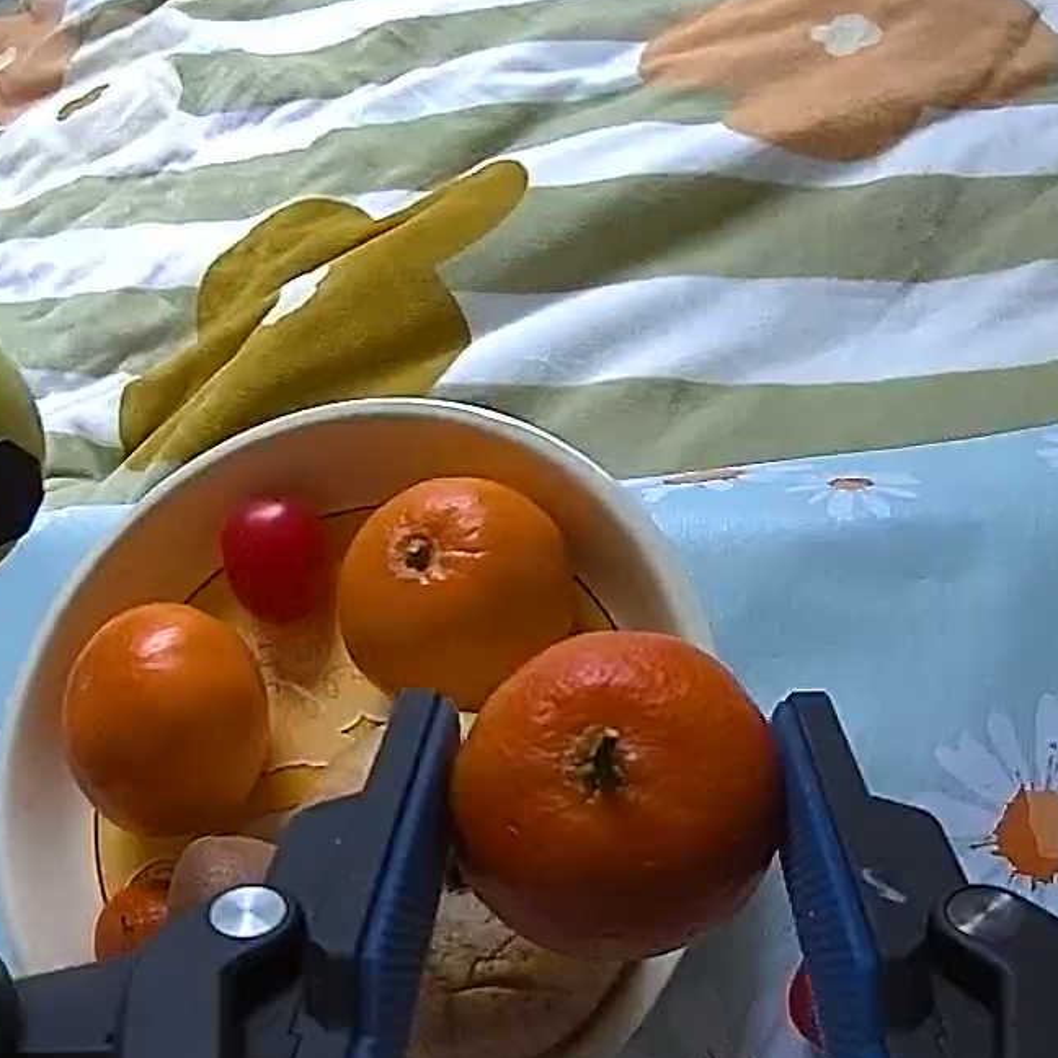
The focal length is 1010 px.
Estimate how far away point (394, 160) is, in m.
0.686
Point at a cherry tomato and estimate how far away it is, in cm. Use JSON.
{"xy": [273, 557], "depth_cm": 26.4}
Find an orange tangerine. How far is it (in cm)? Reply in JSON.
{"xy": [621, 794], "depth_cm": 9.9}
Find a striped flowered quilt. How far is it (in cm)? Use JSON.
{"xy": [604, 173], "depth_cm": 58.9}
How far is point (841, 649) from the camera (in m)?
0.245
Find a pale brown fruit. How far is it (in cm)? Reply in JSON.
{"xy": [490, 965], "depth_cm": 16.1}
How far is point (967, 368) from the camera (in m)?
0.496
